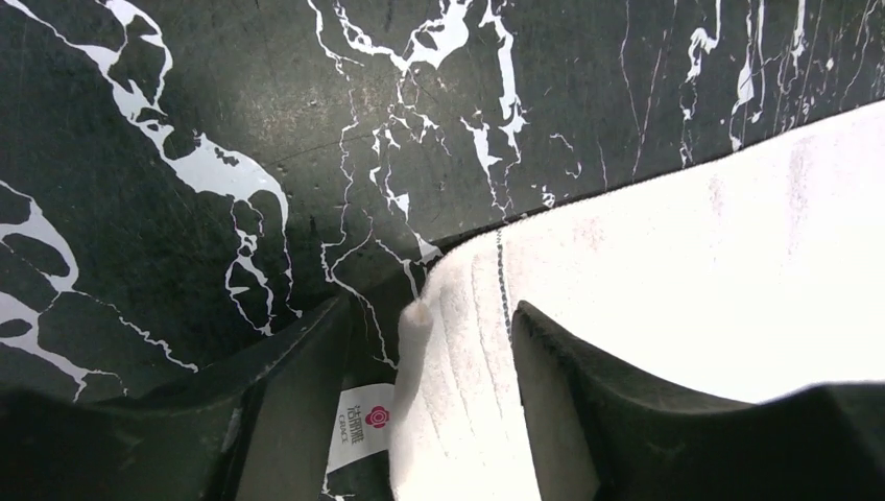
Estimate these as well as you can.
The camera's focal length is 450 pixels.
Query: Lateral offset direction of the small sewn label at (x=363, y=402) relative to the TCP: left or right?
Result: Relative to the end effector, the small sewn label at (x=363, y=402) falls on the left.
Query: how far sideways is the towel at (x=708, y=270) from the tool tip
I need it in cm.
Result: The left/right displacement of the towel at (x=708, y=270) relative to the tool tip is 14.7 centimetres right.
Query: What's the approach-axis offset to the towel at (x=708, y=270) from the fingertips? I need it in cm.
Result: The approach-axis offset between the TCP and the towel at (x=708, y=270) is 6.6 centimetres.
